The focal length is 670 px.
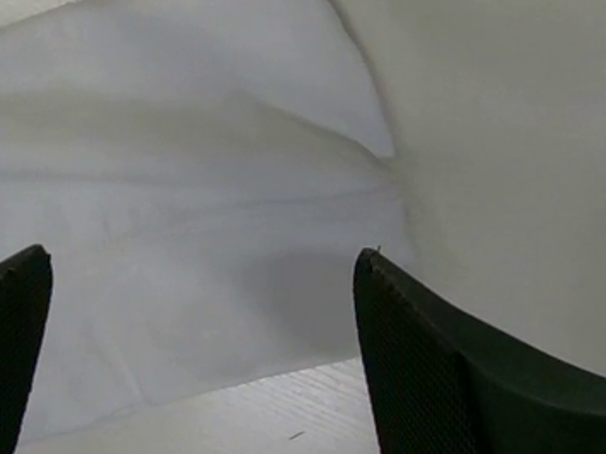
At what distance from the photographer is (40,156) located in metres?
0.261

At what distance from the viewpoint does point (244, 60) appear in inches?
10.35

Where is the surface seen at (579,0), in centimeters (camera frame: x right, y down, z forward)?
(11.1, -9.2, 27.6)

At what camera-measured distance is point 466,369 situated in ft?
0.281

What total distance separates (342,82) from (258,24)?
1.64 inches

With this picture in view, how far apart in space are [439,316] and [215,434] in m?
0.250

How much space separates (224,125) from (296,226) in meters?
0.055

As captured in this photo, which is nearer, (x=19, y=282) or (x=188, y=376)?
(x=19, y=282)

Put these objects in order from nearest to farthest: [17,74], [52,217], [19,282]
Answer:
[19,282]
[17,74]
[52,217]

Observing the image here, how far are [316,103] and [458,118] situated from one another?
2.41 inches

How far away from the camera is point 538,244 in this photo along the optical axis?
1.045 ft

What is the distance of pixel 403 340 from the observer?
4.27 inches

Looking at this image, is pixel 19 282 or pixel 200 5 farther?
pixel 200 5

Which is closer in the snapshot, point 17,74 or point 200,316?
point 17,74

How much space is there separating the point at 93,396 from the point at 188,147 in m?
0.129

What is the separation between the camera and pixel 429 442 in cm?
9.7

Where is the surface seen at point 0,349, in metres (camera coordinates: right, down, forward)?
(-0.052, 0.021, 0.112)

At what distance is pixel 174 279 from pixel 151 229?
0.026 meters

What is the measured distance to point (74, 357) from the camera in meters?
0.300

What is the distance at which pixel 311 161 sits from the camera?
28.4 centimetres

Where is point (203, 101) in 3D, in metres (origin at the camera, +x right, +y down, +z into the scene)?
(-0.040, -0.051, 0.266)

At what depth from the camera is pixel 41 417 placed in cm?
30.9

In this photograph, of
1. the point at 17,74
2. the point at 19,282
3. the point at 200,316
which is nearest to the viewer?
the point at 19,282
